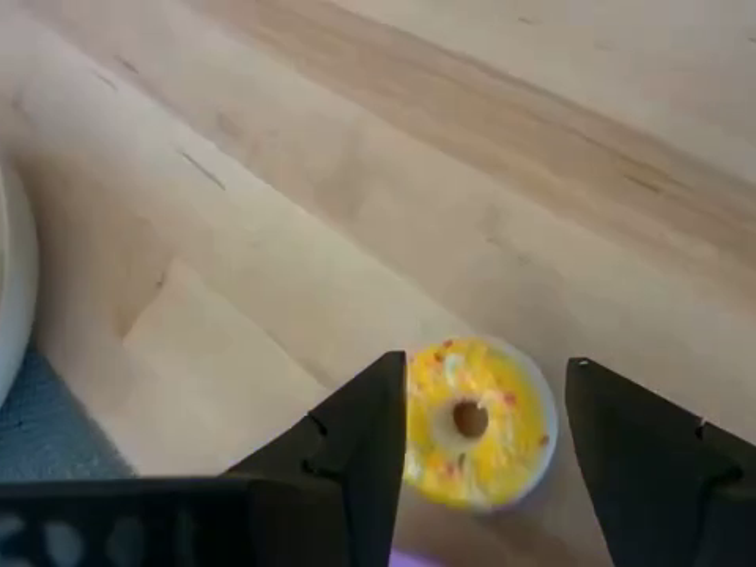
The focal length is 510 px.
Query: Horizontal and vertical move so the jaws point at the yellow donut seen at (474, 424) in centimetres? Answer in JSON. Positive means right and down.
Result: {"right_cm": -0.2, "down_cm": 3.5}
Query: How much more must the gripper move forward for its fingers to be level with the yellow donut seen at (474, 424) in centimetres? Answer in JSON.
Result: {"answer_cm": 3.4}
